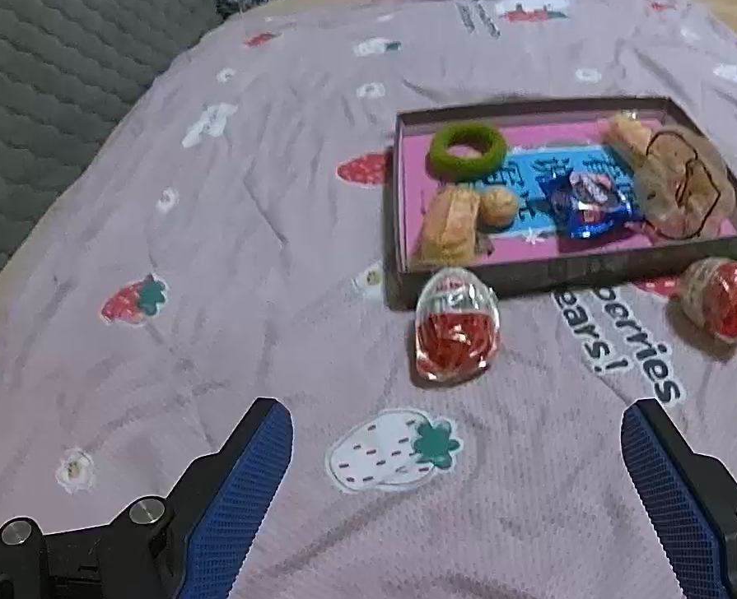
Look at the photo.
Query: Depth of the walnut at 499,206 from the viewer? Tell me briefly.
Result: Roughly 15.5 inches.
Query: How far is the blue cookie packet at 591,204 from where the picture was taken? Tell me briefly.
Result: Maybe 14.6 inches.
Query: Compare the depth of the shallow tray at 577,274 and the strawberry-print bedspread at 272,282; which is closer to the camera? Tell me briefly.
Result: The shallow tray is nearer.
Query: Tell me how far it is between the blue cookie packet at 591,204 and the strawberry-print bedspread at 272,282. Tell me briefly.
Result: Just about 10.4 inches.
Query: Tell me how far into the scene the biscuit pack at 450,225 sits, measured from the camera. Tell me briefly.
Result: Roughly 14.5 inches.
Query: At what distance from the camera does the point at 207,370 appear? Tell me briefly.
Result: 14.1 inches or so.
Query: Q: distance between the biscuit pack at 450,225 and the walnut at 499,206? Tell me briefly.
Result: Around 2.2 inches.
